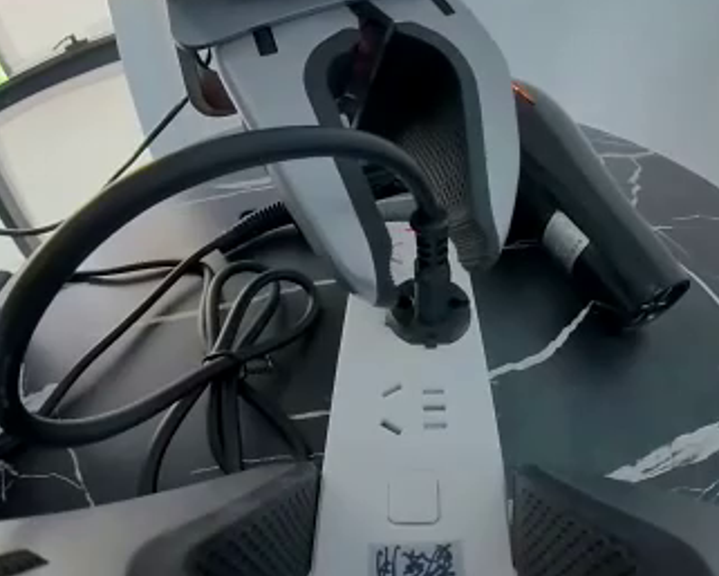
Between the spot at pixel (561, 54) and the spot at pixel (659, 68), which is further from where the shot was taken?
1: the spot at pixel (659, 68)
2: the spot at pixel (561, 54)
2: the spot at pixel (561, 54)
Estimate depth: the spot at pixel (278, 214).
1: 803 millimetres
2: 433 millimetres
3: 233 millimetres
3: 233 millimetres
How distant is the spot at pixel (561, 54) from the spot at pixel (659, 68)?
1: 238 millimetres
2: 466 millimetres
1: 238 millimetres
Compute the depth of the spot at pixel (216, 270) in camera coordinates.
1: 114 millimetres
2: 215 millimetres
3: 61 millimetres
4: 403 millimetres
2: 215 millimetres
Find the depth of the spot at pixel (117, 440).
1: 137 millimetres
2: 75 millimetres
1: 137 millimetres
